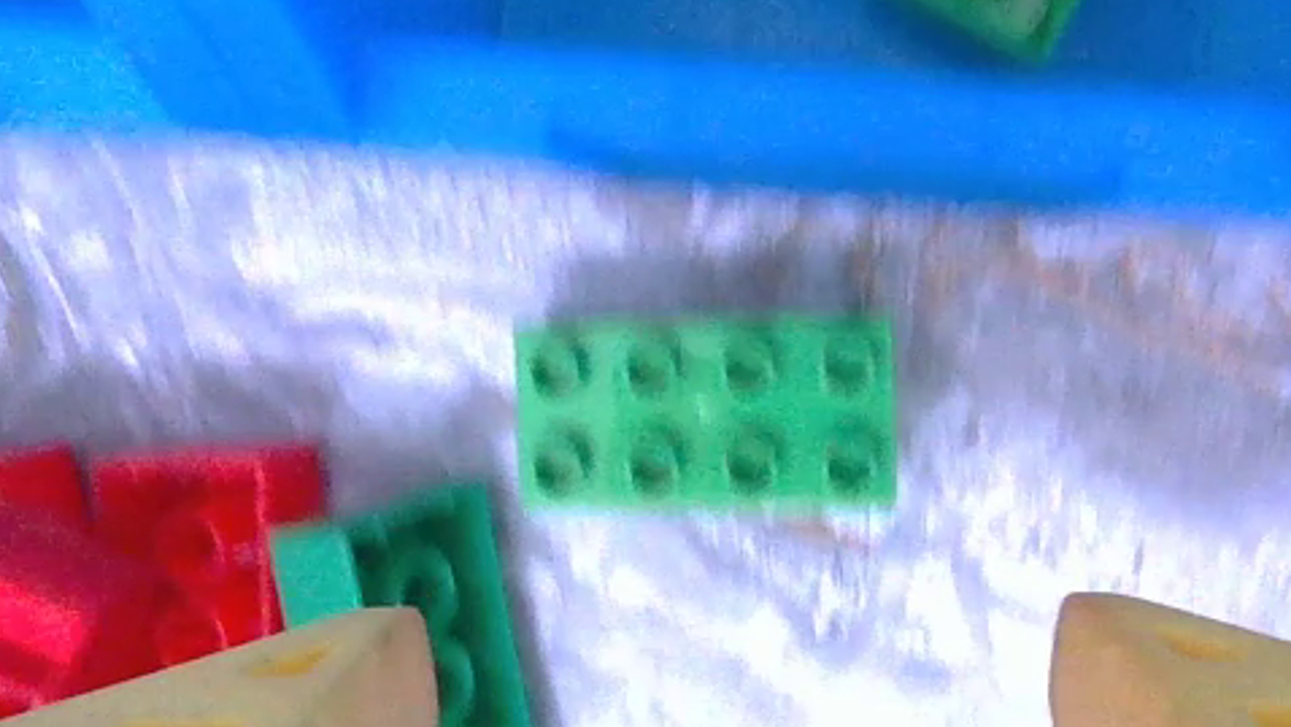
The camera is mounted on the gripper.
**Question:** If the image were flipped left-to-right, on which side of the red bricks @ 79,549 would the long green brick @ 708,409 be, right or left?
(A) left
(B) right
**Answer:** (A)

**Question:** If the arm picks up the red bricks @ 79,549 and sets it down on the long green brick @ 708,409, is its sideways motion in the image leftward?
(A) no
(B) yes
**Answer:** (A)

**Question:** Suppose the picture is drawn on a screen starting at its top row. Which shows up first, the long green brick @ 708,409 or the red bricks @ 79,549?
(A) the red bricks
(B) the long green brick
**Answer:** (B)

